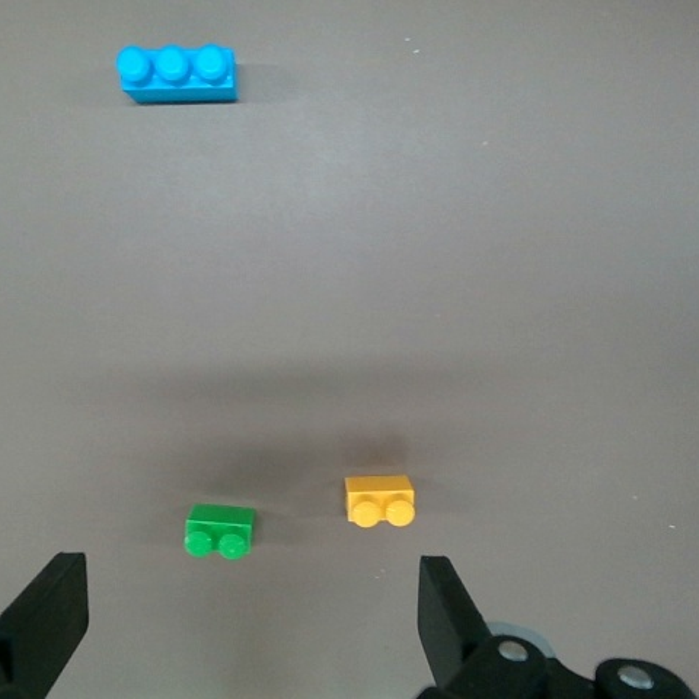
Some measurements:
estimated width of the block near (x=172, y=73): 4.8 cm
